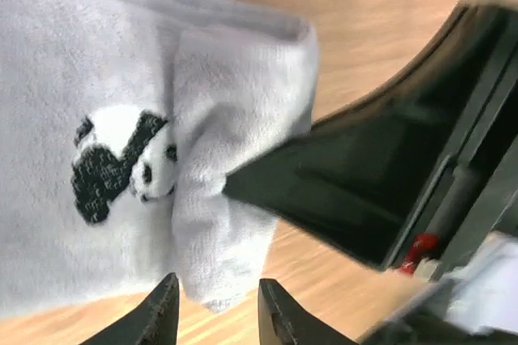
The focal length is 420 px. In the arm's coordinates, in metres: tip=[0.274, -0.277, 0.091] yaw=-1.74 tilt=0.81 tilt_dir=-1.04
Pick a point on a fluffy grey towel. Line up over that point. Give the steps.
Fluffy grey towel: pixel (77, 80)
Where the gripper would land: (128, 227)
Offset right in the picture ≈ -0.016 m
Offset up in the picture ≈ 0.067 m
Picture right, in the arm's axes = (cos(yaw), sin(yaw)) = (cos(-1.74), sin(-1.74)) = (-0.168, -0.986)
Picture up, in the arm's axes = (-sin(yaw), cos(yaw)) = (0.986, -0.168)
Move = offset right × picture right + offset up × picture up = -0.016 × (-0.168, -0.986) + 0.067 × (0.986, -0.168) = (0.069, 0.005) m
Goal = tip + move = (0.274, -0.277) + (0.069, 0.005) = (0.343, -0.272) m
Distance to move = √(0.069² + 0.005²) = 0.069 m
Lined up before moving (within 0.02 m)? 0.069 ≥ 0.02, so no
